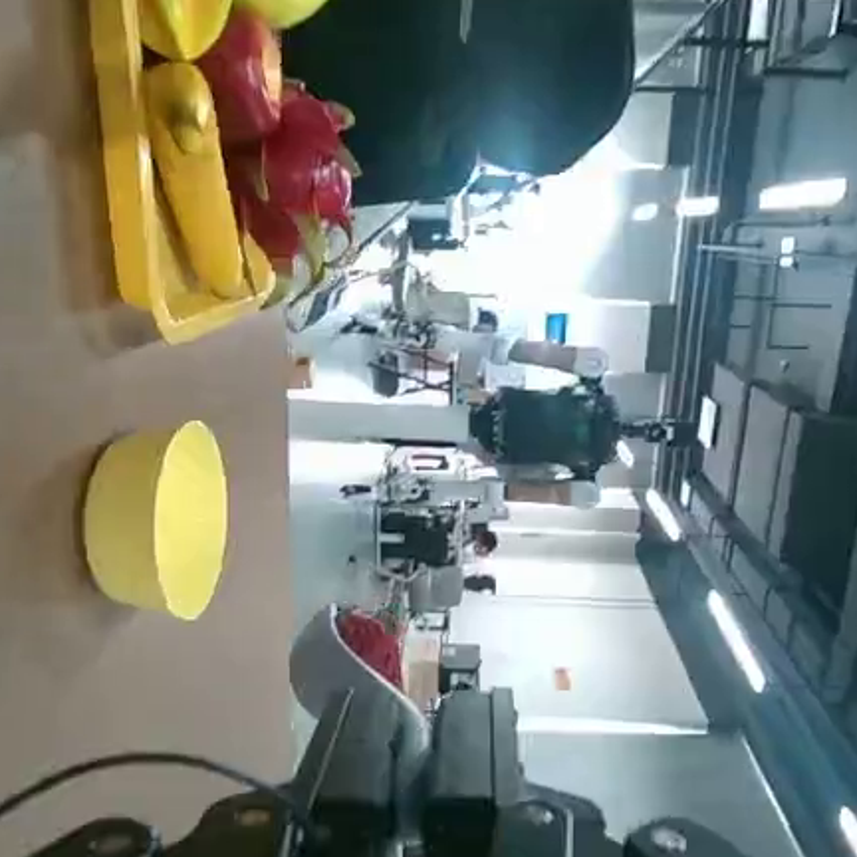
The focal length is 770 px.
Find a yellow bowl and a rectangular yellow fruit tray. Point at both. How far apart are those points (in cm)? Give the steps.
Yellow bowl: pixel (157, 485), depth ≈ 40.4 cm
Rectangular yellow fruit tray: pixel (153, 276), depth ≈ 42.8 cm
Difference in the image plane ≈ 11.7 cm
Depth difference = 42.8 − 40.4 = 2.4 cm
Distance = √(difference in the image plane² + depth difference²) = √(11.7² + 2.4²) = 11.9 cm
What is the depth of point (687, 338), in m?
6.747
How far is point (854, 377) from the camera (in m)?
5.484
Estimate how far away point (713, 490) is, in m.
6.969
